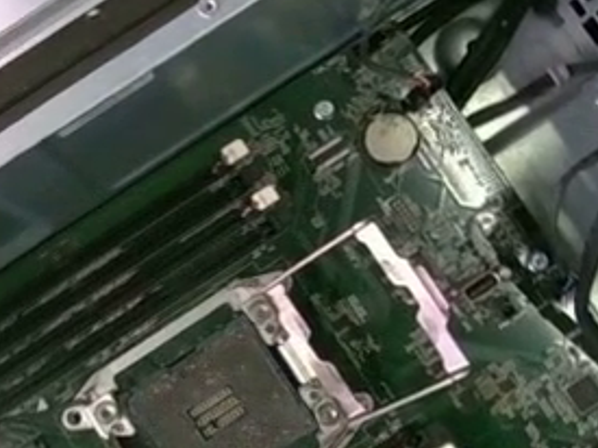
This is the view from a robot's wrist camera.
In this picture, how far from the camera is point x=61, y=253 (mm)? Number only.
326
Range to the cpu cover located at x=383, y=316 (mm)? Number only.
336
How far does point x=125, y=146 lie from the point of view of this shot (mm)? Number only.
282
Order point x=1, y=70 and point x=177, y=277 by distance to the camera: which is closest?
point x=1, y=70
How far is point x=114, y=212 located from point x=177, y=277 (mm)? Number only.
35
